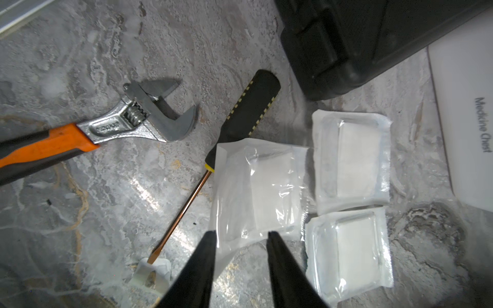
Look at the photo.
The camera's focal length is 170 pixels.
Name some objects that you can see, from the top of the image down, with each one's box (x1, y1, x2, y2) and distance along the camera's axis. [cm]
black plastic case: [275, 0, 493, 100], 12.5 cm
black screwdriver: [147, 70, 281, 264], 16.0 cm
white gauze packet: [312, 110, 391, 215], 19.1 cm
white gauze packet: [305, 207, 393, 307], 19.3 cm
small white plastic piece: [129, 258, 171, 296], 15.9 cm

